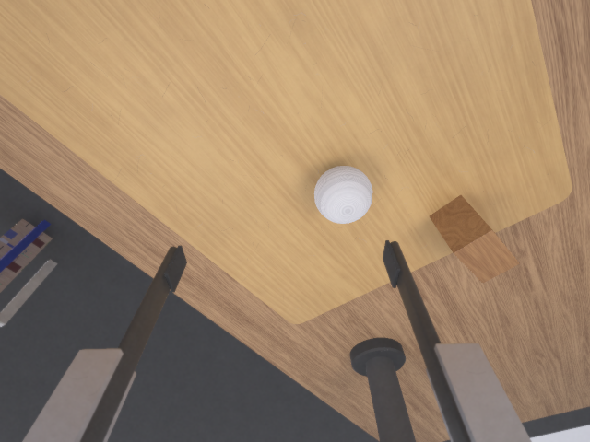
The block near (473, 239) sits 29.3 cm from the camera.
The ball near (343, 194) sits 27.2 cm from the camera.
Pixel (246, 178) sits 31.8 cm from the camera.
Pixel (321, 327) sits 47.5 cm from the camera.
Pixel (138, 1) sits 22.8 cm from the camera.
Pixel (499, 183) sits 32.9 cm from the camera.
